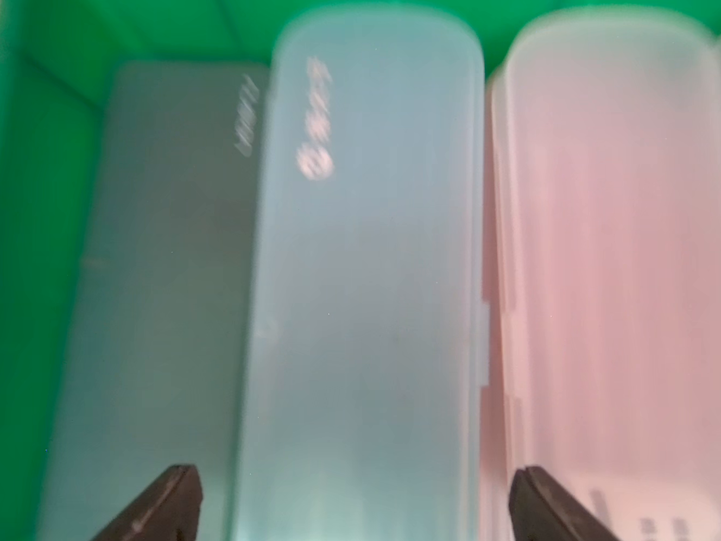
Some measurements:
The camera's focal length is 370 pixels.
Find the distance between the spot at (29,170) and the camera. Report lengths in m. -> about 0.130 meters
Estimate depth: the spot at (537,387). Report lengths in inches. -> about 4.5 inches
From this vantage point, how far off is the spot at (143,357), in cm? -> about 13.5 centimeters
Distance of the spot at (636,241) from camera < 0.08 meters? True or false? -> false
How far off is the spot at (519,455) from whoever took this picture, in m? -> about 0.112 meters
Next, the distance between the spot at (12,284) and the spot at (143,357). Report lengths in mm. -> about 46 millimeters
